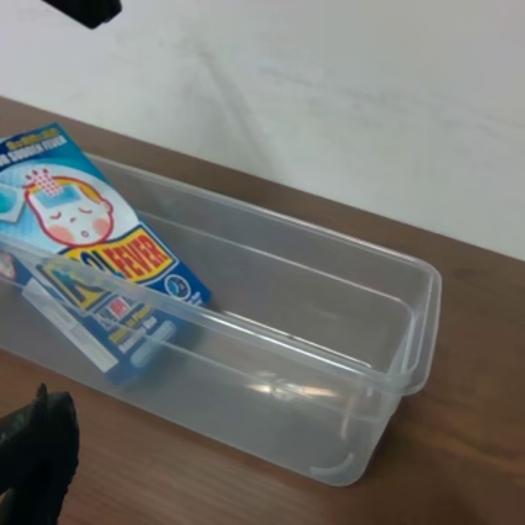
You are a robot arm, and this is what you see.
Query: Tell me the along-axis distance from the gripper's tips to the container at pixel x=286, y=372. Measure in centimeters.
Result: 12.1
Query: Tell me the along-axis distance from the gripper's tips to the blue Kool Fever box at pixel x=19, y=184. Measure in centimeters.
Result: 22.1
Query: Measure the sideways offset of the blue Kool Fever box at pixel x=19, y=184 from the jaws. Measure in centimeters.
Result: left by 18.7
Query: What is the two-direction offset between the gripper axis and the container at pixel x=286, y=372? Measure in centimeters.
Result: left by 1.2, down by 7.8
